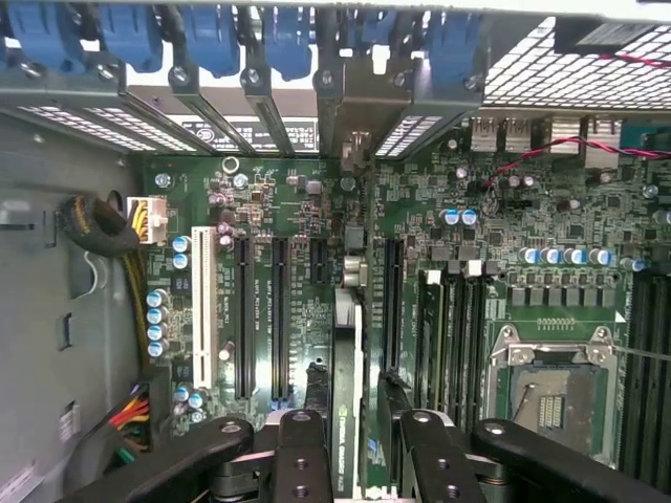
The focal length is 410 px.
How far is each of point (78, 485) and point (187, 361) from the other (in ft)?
0.246

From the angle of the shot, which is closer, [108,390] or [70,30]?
[70,30]

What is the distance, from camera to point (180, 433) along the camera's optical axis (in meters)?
0.231

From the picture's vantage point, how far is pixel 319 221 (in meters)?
0.227

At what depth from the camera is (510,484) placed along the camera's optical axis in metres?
0.091

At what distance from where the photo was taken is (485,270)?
8.48 inches

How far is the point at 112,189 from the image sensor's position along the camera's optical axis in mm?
202

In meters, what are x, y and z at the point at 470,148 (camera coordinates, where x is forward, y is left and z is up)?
(0.211, -0.069, 0.055)

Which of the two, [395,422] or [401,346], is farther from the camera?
[401,346]

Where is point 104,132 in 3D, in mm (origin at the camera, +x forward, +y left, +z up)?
(163, 92, 50)

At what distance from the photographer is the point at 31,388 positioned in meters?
0.150

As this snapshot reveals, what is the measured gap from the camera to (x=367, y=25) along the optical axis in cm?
10.3

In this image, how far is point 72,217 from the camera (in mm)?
161

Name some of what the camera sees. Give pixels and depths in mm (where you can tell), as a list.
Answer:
- gpu [346, 389]
- motherboard [305, 210]: 226 mm

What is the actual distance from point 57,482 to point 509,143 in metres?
0.254

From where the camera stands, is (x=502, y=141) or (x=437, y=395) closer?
(x=502, y=141)

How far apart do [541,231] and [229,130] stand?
175mm

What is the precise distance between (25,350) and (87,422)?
0.056 meters
